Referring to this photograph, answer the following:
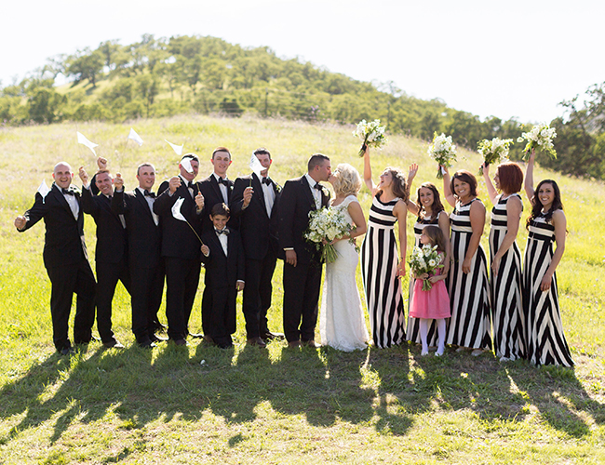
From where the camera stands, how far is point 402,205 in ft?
22.6

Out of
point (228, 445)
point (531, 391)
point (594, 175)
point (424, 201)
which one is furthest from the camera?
point (594, 175)

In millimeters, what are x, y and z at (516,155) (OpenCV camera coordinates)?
(17352, -6238, 41562)

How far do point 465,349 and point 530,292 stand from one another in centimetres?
119

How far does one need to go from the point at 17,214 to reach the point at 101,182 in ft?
31.3

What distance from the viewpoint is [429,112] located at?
63.4 metres

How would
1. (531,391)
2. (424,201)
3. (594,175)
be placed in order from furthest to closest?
1. (594,175)
2. (424,201)
3. (531,391)

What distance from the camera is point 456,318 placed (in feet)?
22.8

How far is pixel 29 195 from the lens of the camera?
15984 millimetres

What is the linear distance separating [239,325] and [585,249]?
9664mm

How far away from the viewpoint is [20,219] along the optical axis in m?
6.44

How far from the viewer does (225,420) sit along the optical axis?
527 centimetres

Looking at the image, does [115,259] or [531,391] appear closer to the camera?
[531,391]

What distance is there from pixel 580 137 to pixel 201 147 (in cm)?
3653

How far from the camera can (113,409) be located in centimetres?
548

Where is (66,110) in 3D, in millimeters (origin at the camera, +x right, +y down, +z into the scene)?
(-26704, -13852, 57906)

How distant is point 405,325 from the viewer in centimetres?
747

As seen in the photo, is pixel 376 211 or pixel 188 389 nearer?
pixel 188 389

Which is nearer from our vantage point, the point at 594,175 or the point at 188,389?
the point at 188,389

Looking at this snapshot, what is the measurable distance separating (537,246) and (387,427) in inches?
121

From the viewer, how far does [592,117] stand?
44.2 meters

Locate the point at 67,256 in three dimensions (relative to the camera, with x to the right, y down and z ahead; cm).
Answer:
(-317, 32, 691)

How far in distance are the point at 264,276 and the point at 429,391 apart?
2916 mm
